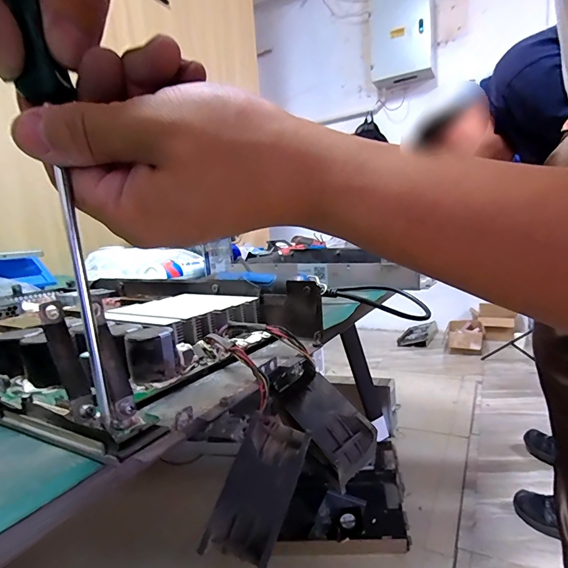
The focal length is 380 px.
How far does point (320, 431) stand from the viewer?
26.0cm

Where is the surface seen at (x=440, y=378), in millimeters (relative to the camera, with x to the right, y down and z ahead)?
(878, 529, 2012)

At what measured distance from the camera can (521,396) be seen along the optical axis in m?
1.665

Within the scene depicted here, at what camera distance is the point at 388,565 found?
0.876 metres

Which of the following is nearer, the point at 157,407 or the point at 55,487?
the point at 55,487

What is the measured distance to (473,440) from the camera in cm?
137.4

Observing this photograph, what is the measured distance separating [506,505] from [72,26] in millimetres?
1356

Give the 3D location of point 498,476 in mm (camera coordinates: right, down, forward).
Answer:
(712, 638, 1153)

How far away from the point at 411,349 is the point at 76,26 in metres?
2.603

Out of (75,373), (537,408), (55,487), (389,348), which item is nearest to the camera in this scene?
(55,487)

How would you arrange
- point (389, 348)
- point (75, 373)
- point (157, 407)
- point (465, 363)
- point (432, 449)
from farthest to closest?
point (389, 348), point (465, 363), point (432, 449), point (157, 407), point (75, 373)

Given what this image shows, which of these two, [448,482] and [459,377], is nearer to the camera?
[448,482]

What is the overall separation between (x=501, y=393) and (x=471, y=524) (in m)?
0.935

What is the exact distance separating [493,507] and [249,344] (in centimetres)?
113.2

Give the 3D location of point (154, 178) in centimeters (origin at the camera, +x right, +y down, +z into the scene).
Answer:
(-5.1, -4.2, 15.9)

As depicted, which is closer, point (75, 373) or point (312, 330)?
point (75, 373)

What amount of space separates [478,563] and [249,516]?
1002 millimetres

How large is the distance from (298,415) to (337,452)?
0.038m

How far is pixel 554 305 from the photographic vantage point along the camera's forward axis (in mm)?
172

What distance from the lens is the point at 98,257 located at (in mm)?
1035

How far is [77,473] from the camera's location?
0.168 m

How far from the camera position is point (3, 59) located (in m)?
0.160

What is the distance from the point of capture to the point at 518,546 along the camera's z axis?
884 mm
